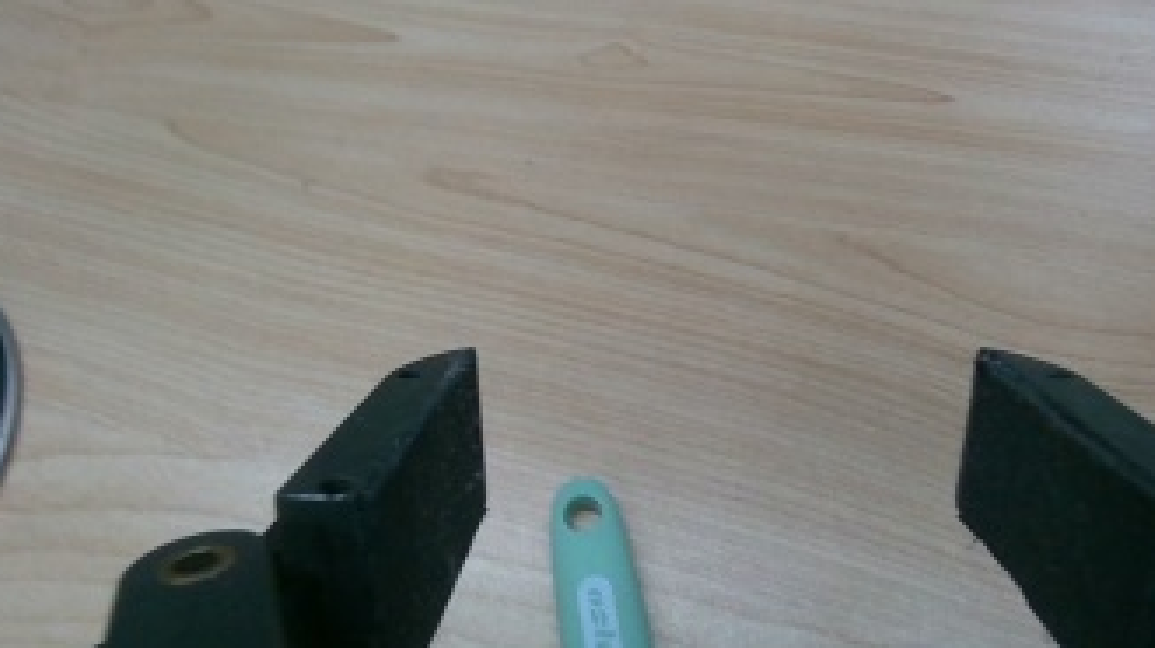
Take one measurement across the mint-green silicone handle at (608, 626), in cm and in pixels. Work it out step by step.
Real size ≈ 1.6 cm
Edge pixels: (561, 634), (644, 621)
Size in pixels = √((644 - 561)² + (634 - 621)²) = 84 px
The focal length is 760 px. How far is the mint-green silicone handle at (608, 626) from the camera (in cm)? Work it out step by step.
Distance from the camera = focal length · real size / size in pixels = 760 · 1.6 / 84 = 14.5 cm
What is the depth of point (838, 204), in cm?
20.4
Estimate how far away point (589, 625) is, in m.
0.146
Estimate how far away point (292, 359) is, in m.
0.190
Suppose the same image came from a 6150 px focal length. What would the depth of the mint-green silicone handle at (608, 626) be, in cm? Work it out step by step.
Distance from the camera = focal length · real size / size in pixels = 6150 · 1.6 / 84 = 117.1 cm
